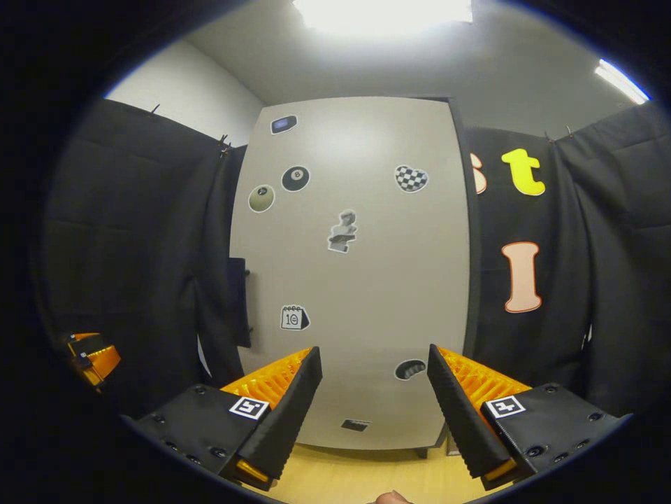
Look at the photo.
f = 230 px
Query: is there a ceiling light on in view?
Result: Yes, at the top
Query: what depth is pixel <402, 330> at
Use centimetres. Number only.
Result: 31.4
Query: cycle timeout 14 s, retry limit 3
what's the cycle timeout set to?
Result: 14 s
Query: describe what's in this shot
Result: A fisheye view past two gripper fingers shows a tall pale panel with assorted cutouts on it, flanked by black curtains, with colored letters on the right one.
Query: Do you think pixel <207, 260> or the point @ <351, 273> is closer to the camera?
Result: point @ <351, 273>
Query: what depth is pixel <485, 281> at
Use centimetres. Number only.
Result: 82.1
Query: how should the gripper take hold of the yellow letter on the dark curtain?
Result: Pinch it gently by its edges and pull slowly so it doesn't bend or tear.
